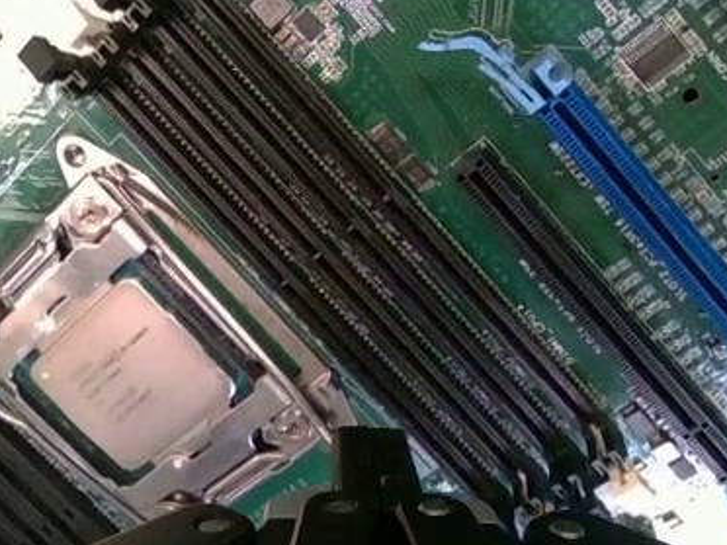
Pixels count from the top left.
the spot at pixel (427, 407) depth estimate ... 18 cm
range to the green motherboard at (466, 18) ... 15 cm
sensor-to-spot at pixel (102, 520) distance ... 21 cm
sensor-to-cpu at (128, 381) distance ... 19 cm
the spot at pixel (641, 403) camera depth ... 18 cm
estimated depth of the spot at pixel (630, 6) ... 15 cm
